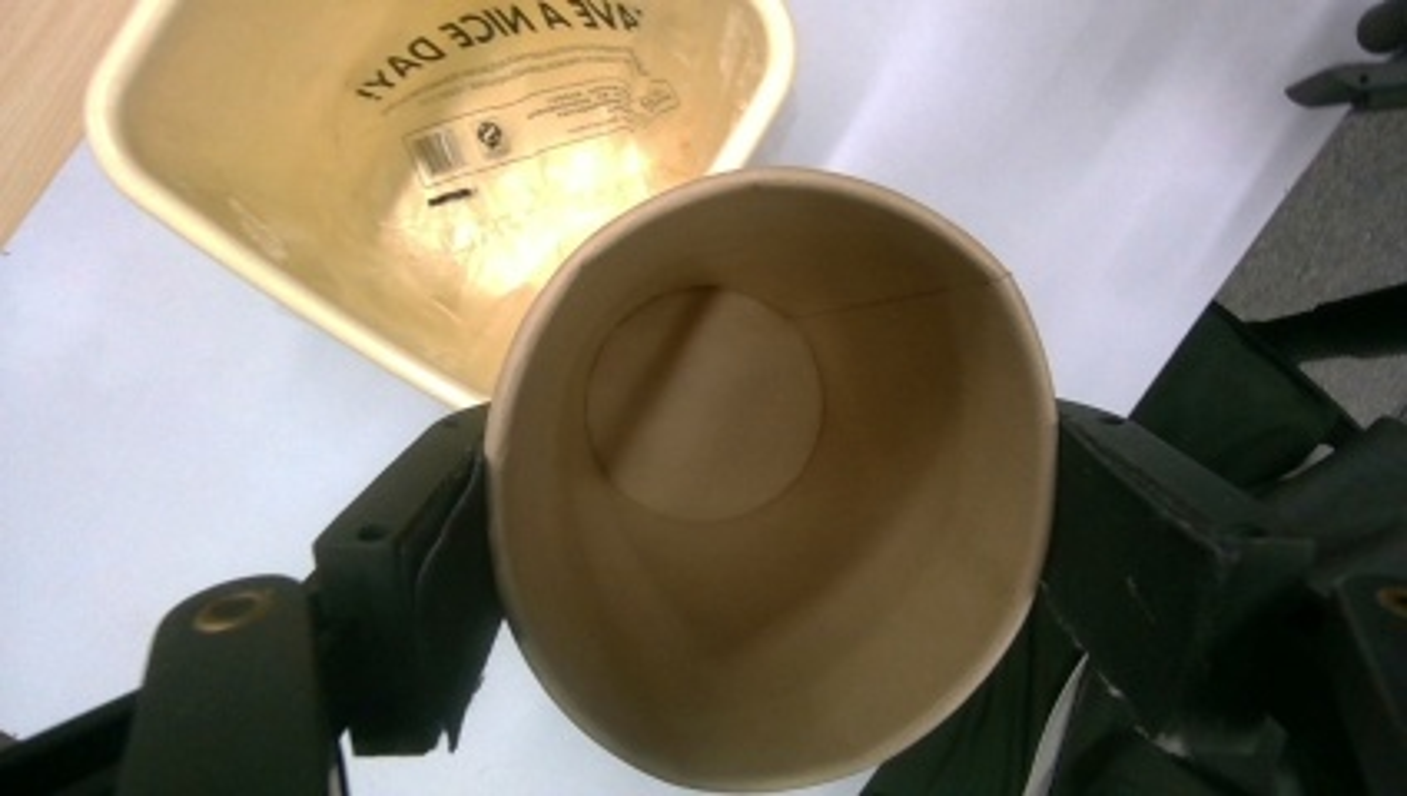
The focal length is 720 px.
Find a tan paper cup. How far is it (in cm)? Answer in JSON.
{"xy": [774, 416], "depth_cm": 15.9}
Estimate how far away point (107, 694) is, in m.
0.345
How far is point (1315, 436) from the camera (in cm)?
47.0
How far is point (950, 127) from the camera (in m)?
0.361
